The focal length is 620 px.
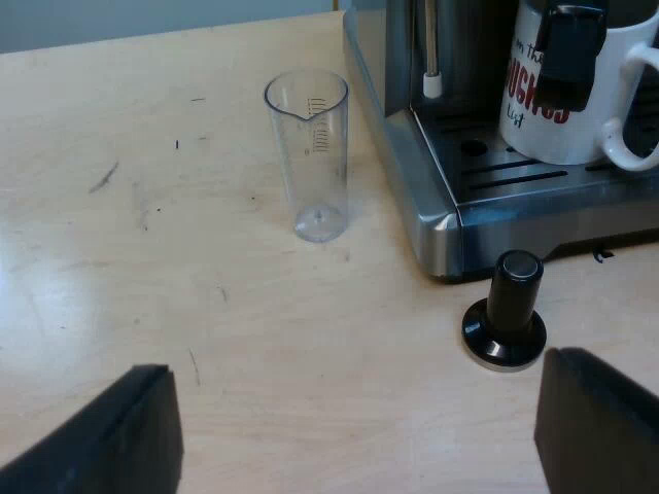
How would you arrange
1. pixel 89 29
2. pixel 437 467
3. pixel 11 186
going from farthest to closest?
pixel 89 29 → pixel 11 186 → pixel 437 467

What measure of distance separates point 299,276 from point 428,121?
5.75 inches

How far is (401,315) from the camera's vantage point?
405mm

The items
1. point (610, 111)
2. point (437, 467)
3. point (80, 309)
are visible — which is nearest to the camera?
point (437, 467)

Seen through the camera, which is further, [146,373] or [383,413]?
[383,413]

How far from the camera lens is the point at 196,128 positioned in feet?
1.821

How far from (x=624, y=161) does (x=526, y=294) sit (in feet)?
0.393

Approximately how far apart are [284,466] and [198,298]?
0.136 meters

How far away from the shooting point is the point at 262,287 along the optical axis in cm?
42.6

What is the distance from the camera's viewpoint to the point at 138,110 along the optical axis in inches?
22.69

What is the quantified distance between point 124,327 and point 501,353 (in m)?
0.239

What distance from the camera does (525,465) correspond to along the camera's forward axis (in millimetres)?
334

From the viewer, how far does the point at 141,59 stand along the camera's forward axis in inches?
25.17

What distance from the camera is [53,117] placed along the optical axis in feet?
1.884

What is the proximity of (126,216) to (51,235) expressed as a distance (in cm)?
5.4

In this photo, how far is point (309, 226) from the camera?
1.455ft

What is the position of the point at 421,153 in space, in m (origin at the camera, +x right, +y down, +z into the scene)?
(0.058, -0.075, 0.432)

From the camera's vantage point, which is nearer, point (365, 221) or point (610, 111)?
point (610, 111)

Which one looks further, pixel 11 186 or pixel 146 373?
pixel 11 186

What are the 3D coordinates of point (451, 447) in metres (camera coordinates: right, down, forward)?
(0.062, 0.101, 0.343)

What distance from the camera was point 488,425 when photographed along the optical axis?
350 mm

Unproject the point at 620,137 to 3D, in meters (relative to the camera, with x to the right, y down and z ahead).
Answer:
(0.177, -0.079, 0.394)

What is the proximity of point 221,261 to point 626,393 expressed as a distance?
14.62 inches
